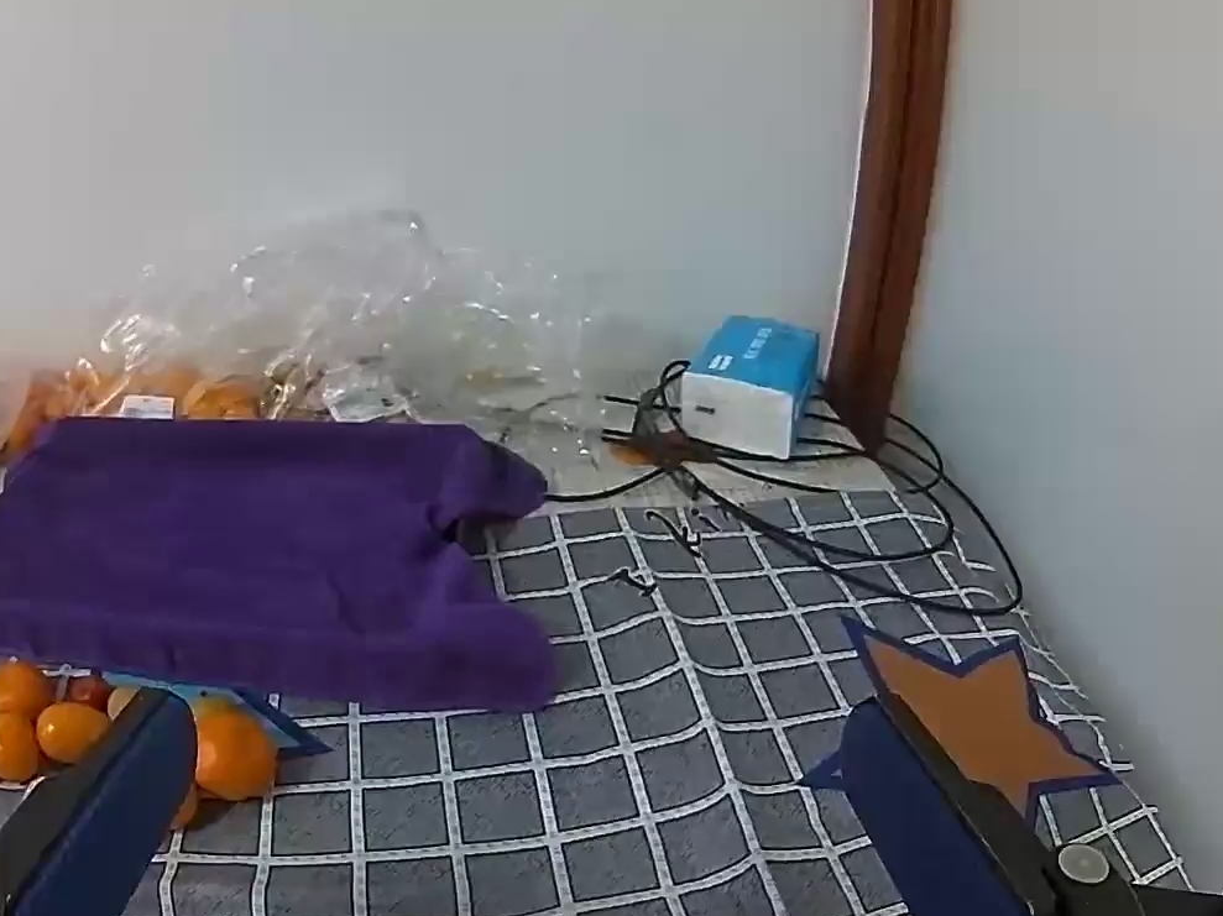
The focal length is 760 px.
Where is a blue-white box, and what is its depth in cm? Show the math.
Location: (748, 387)
Endpoints: (689, 368), (808, 398)
Size in the image = sqrt((808 - 689)^2 + (398 - 368)^2) = 123 px
Actual size: about 9.1 cm
Distance = focal length * actual size / size in the image = 760 * 9.1 / 123 = 56.2 cm
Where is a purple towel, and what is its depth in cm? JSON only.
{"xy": [294, 560], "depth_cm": 44.4}
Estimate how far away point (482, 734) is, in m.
0.351
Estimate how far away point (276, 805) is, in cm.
31.3
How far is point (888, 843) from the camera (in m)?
0.085
